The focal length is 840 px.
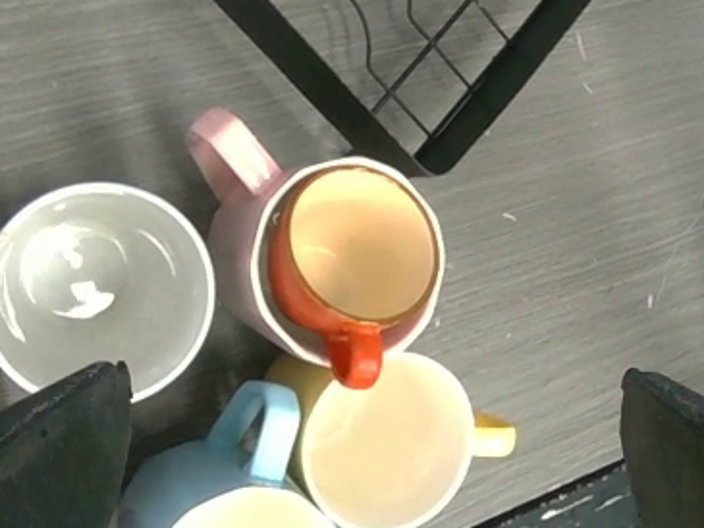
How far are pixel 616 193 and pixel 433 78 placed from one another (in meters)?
0.158

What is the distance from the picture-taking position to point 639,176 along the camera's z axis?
527 millimetres

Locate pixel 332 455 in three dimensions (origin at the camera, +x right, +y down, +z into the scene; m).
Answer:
(-0.008, 0.080, 0.347)

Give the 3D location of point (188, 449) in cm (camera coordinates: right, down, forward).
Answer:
(-7.4, 8.5, 38.2)

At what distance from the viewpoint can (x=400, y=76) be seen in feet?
1.421

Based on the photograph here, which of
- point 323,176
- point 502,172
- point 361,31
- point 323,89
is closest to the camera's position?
point 323,176

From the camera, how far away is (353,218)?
32.2cm

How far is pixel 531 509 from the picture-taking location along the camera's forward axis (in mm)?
515

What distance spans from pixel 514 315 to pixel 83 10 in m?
0.286

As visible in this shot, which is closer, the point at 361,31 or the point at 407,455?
the point at 407,455

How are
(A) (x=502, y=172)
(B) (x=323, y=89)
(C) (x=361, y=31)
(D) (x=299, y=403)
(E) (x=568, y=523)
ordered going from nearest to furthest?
(D) (x=299, y=403) → (B) (x=323, y=89) → (C) (x=361, y=31) → (A) (x=502, y=172) → (E) (x=568, y=523)

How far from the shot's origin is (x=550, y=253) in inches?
19.88

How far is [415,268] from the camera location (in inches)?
12.80

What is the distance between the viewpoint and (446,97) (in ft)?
1.459

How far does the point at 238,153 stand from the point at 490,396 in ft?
0.813

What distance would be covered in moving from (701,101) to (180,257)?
0.386 m

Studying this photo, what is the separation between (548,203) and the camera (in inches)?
19.73

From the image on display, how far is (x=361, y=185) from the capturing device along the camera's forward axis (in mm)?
328

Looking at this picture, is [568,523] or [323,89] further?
[568,523]

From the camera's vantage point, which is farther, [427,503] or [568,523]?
[568,523]

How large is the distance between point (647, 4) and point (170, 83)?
0.304 metres

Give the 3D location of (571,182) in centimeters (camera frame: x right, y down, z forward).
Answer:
(13.5, -5.0, 50.7)

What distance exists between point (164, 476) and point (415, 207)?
0.159m
